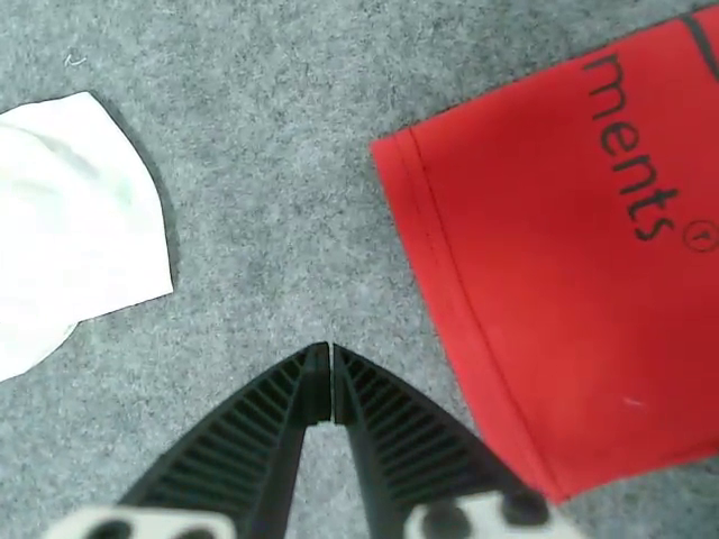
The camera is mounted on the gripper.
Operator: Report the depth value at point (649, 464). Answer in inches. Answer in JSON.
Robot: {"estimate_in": 7.2}
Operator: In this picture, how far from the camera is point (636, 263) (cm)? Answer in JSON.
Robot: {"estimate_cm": 17.9}
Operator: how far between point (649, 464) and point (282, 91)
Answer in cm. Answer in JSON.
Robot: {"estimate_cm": 19.8}
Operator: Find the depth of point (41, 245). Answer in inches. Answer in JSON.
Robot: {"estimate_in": 8.4}
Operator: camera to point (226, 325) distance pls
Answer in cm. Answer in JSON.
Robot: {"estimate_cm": 21.5}
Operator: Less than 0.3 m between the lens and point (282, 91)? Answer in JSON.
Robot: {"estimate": true}
